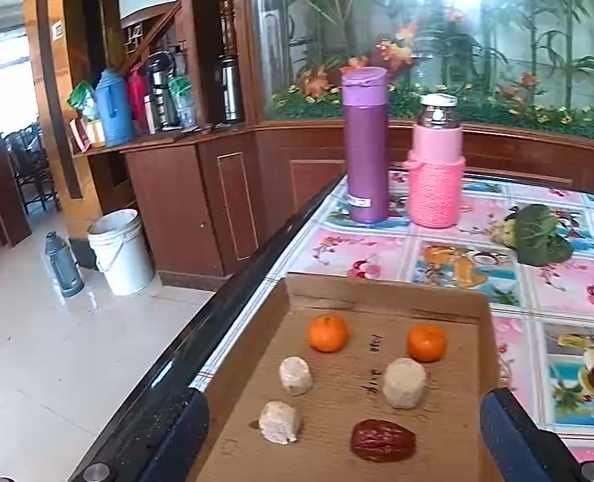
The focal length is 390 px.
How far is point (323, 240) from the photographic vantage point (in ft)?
1.74

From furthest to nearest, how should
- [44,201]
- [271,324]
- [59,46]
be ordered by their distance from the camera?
[44,201] → [59,46] → [271,324]

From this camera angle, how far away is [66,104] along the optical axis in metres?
1.70

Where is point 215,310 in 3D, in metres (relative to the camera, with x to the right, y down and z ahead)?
(-0.090, 0.075, 0.413)

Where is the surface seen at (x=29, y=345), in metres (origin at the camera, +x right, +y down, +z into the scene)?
(-1.403, 0.479, 1.588)

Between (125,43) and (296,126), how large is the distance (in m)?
1.31

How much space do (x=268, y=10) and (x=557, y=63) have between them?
1105 millimetres

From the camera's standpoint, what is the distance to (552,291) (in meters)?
0.37

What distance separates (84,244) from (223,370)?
7.325ft

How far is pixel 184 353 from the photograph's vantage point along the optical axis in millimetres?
358

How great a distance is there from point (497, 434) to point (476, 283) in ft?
1.14

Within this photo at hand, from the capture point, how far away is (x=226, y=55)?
1.51m

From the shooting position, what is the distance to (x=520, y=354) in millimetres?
296

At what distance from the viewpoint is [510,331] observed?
1.064ft

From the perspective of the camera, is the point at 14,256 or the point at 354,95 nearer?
the point at 354,95

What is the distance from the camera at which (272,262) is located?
483 mm

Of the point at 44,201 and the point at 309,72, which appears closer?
the point at 309,72

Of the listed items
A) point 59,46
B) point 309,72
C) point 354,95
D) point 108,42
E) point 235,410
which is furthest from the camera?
point 108,42

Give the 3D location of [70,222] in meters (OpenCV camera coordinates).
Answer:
(-1.408, -0.152, 2.095)

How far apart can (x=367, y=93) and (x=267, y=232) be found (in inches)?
50.34

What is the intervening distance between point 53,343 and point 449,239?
1864mm

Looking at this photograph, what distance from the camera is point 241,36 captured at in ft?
4.44

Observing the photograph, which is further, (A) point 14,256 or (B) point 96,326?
(A) point 14,256
